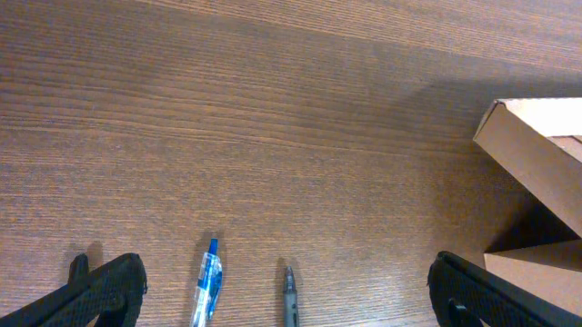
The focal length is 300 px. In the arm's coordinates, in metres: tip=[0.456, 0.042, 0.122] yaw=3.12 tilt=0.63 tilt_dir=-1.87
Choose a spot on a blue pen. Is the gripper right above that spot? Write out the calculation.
Blue pen: pixel (209, 286)
Going straight down, the gripper lands at: (255, 234)
Error right in the image ≈ -0.031 m
Error up in the image ≈ -0.035 m
Image right, in the arm's axes = (cos(yaw), sin(yaw)) = (cos(3.12), sin(3.12)) = (-1.000, 0.022)
Image up, in the arm's axes = (-sin(yaw), cos(yaw)) = (-0.022, -1.000)
Move = error right × image right + error up × image up = -0.031 × (-1.000, 0.022) + (-0.035) × (-0.022, -1.000) = (0.032, 0.034) m
Goal = tip + move = (0.456, 0.042) + (0.032, 0.034) = (0.488, 0.076) m
Length of the move = √(0.032² + 0.034²) = 0.047 m
Lined up (within 0.02 m)? 0.047 ≥ 0.02, so no
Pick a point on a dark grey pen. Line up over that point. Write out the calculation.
Dark grey pen: pixel (289, 291)
Going straight down, the gripper lands at: (255, 234)
Error right in the image ≈ 0.026 m
Error up in the image ≈ -0.041 m
Image right, in the arm's axes = (cos(yaw), sin(yaw)) = (cos(3.12), sin(3.12)) = (-1.000, 0.022)
Image up, in the arm's axes = (-sin(yaw), cos(yaw)) = (-0.022, -1.000)
Move = error right × image right + error up × image up = 0.026 × (-1.000, 0.022) + (-0.041) × (-0.022, -1.000) = (-0.025, 0.042) m
Goal = tip + move = (0.456, 0.042) + (-0.025, 0.042) = (0.431, 0.084) m
Length of the move = √((-0.025)² + 0.042²) = 0.049 m
Lined up before the move (within 0.02 m)? 0.049 ≥ 0.02, so no
